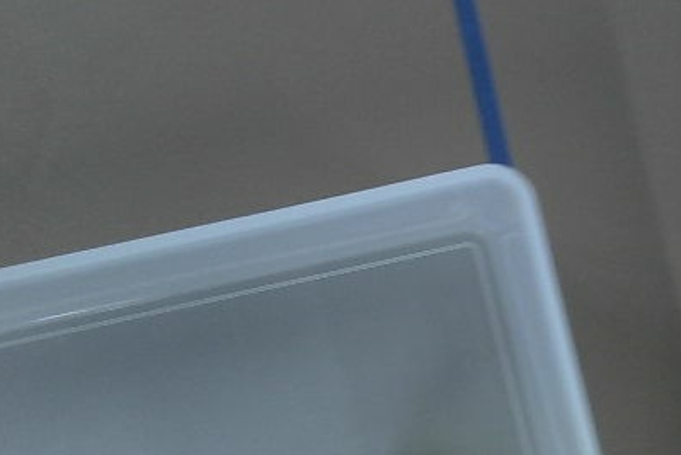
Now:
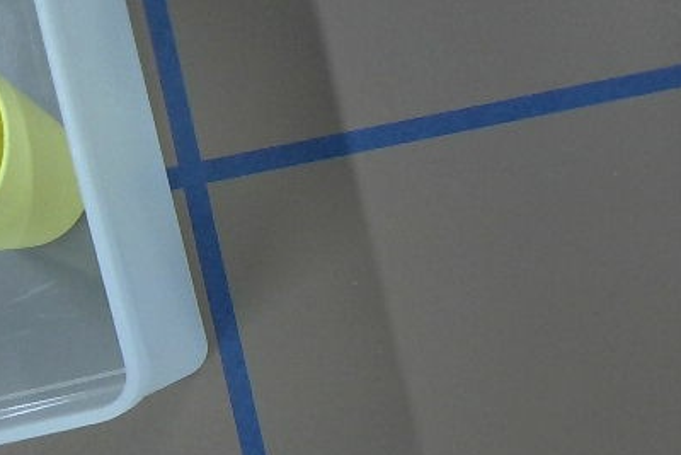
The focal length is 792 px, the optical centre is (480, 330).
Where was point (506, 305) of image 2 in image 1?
out of view
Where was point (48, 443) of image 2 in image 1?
out of view
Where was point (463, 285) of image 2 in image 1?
out of view
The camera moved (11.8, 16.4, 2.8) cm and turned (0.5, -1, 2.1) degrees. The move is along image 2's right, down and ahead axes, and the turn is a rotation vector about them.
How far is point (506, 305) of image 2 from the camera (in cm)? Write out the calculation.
Match in image 1: out of view, so can't triangulate
Estimated depth ~ 35.2 cm
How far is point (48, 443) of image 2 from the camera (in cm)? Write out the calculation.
Match in image 1: out of view, so can't triangulate
Estimated depth ~ 34.6 cm
